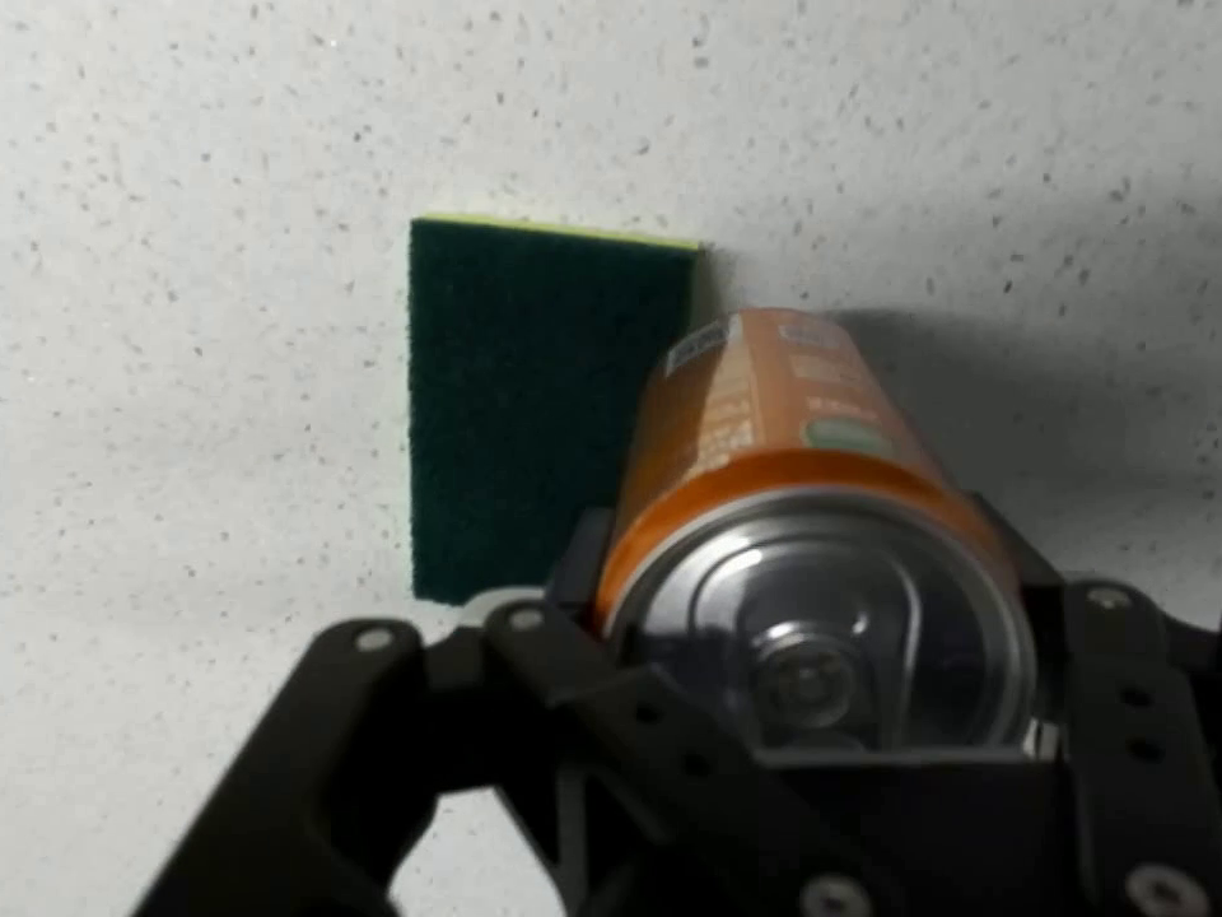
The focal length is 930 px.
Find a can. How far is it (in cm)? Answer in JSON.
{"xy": [807, 587], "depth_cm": 12.2}
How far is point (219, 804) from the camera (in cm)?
9.0
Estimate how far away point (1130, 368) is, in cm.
22.2
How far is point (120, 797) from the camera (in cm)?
34.1
